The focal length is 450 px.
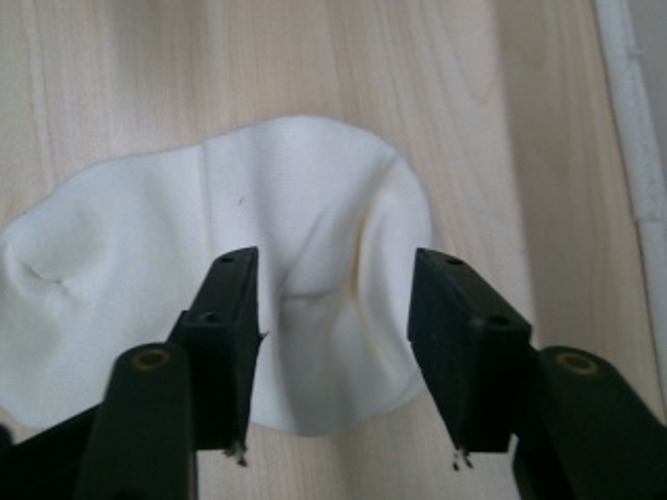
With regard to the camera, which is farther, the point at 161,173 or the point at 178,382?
the point at 161,173

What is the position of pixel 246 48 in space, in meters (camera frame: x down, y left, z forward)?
(-0.071, 0.031, 0.158)

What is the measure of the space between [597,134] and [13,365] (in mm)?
207

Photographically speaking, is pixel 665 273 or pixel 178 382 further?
pixel 665 273

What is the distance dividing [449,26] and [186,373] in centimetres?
15.2

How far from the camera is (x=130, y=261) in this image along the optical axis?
0.484 ft

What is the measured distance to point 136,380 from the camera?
62mm

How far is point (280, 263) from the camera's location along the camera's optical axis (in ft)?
0.392

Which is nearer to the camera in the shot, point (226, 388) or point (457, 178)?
point (226, 388)

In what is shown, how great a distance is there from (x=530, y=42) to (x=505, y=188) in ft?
0.175

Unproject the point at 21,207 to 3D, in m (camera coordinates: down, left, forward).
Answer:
(-0.015, 0.108, 0.148)

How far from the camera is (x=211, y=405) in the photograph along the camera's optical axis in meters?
0.069

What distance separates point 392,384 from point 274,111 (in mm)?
100

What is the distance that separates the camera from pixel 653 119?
0.151 m

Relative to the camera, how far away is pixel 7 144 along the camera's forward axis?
149mm

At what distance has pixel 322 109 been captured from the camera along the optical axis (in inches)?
6.20

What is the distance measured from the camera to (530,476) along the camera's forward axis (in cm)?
6.7

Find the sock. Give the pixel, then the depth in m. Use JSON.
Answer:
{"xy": [163, 271], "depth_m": 0.148}
